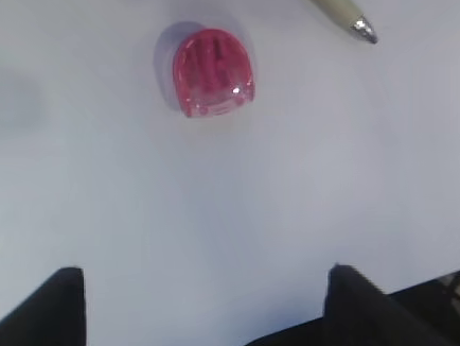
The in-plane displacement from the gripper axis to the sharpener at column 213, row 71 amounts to 0.2 in right and 1.0 in up.
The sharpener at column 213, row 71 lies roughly 5.8 in from the fingertips.
